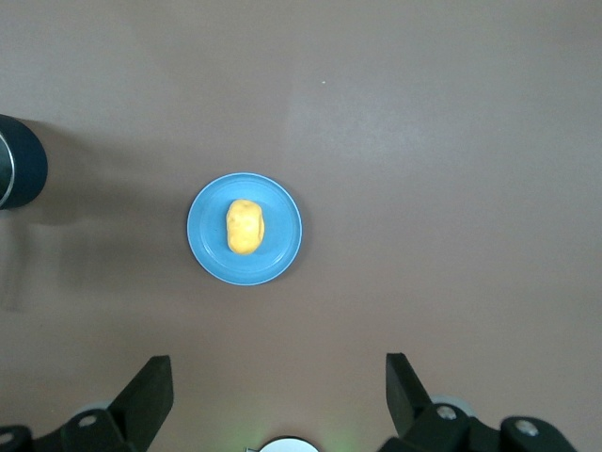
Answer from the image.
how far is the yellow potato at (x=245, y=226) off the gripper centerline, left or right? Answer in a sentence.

The side offset from the fingertips to the yellow potato at (x=245, y=226) works out to 3.1 inches to the left.

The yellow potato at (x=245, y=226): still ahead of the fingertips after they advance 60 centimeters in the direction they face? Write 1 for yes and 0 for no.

0

